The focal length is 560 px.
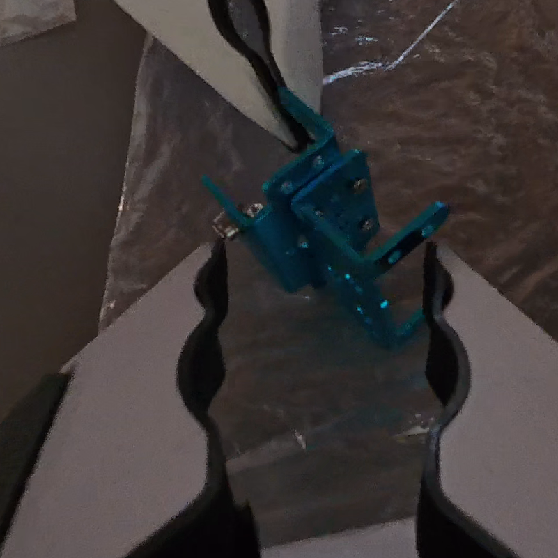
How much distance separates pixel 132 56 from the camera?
0.254m

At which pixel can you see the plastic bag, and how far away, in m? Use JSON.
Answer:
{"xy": [497, 65], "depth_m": 0.212}

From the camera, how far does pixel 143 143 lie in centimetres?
23.0

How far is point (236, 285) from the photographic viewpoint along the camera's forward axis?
194mm

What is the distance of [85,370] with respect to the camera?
0.095m

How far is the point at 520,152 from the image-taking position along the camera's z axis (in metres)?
0.193
